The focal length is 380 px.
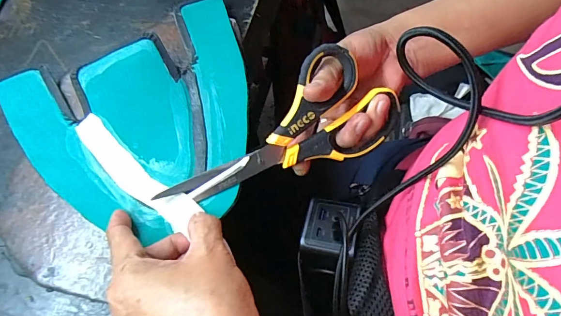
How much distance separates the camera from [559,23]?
191mm

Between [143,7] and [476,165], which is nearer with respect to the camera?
[476,165]

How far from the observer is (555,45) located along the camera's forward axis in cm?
18.4

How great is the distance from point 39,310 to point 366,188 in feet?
0.94

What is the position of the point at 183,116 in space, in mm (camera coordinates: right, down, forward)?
(-83, -36, 324)

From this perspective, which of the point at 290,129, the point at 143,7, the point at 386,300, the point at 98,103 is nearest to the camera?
the point at 386,300

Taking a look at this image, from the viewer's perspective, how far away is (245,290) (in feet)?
0.69

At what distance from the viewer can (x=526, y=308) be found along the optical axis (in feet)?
0.53

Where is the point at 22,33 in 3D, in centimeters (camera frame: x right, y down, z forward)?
(-28.2, -13.6, 41.1)

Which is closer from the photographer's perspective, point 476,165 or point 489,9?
point 476,165

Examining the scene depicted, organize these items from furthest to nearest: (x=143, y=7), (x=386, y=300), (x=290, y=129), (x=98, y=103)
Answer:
(x=143, y=7) > (x=98, y=103) > (x=290, y=129) > (x=386, y=300)

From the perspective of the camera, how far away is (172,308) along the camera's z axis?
197 millimetres

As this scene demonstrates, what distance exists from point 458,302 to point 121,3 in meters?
0.43

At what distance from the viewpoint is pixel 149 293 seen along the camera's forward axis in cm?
20.4

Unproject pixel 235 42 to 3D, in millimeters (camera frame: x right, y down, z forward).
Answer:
(-43, -112, 363)

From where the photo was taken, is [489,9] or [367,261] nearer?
[367,261]

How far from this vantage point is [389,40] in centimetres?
32.4

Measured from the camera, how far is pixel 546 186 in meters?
0.17

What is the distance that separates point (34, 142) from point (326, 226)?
0.26 meters

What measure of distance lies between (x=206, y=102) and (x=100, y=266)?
0.15 metres

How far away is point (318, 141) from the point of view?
301 millimetres

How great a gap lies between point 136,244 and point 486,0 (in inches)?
13.30

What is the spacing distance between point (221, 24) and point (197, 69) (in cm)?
6.2
